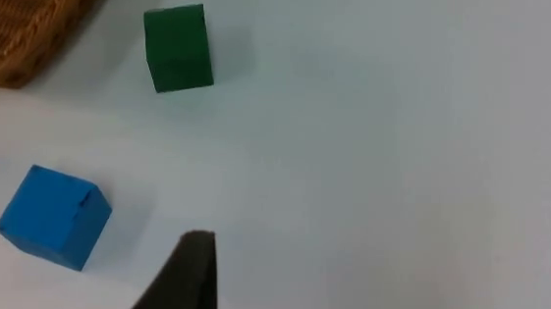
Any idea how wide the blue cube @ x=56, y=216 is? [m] 0.06 m
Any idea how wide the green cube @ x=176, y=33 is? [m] 0.05 m
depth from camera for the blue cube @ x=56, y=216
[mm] 389 mm
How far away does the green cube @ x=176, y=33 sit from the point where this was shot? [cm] 47 cm
